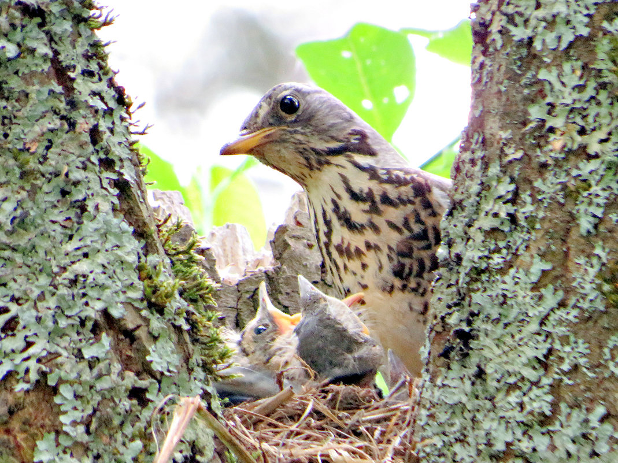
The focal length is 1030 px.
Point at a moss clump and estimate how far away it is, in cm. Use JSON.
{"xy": [193, 292], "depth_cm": 34.2}
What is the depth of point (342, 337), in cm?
46.6
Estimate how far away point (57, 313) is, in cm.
30.7
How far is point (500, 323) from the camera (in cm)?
31.9
